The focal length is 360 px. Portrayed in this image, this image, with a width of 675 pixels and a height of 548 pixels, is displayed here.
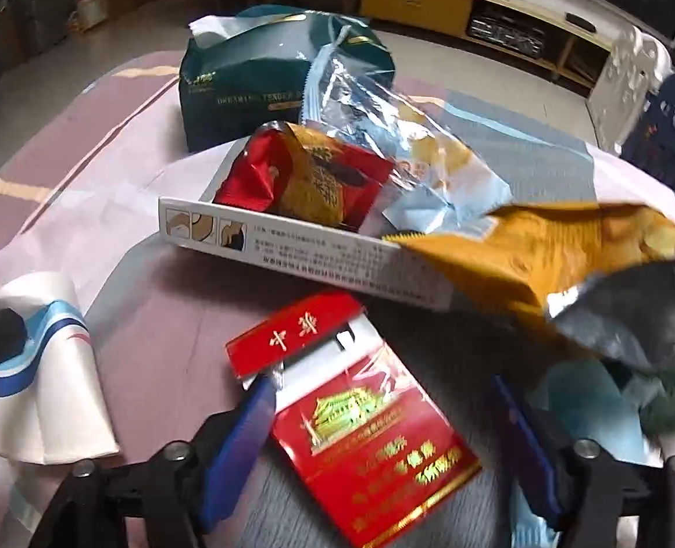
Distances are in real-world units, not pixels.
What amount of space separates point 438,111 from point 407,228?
0.17 meters

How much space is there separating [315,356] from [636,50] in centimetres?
176.0

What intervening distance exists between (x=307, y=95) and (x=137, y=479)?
7.16 inches

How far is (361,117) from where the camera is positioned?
0.18 meters

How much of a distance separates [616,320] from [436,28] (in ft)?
6.93

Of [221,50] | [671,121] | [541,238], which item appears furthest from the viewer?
[671,121]

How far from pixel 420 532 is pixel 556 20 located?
219.3 cm

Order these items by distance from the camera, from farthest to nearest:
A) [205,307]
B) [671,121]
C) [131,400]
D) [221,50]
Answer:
[671,121], [221,50], [205,307], [131,400]

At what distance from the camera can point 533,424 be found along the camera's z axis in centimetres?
7.6

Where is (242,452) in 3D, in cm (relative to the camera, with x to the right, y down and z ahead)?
(-2.6, 4.6, 8.4)

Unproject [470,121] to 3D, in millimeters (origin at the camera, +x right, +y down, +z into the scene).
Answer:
(114, -137, 282)

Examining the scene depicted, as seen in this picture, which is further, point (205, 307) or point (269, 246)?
point (205, 307)

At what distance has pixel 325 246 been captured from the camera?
0.14 m

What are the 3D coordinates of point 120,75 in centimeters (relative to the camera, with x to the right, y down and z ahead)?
(-28.6, -25.0, 34.3)

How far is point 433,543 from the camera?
0.11 metres

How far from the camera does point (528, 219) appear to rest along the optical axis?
13.2cm

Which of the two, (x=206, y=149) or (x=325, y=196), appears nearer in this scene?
(x=325, y=196)

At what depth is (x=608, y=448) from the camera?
8.8 cm

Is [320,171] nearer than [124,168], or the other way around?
[320,171]

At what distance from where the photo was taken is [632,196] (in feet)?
0.81

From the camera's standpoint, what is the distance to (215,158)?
224 mm

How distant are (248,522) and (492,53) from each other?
2270 millimetres

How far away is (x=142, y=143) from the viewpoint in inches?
9.90
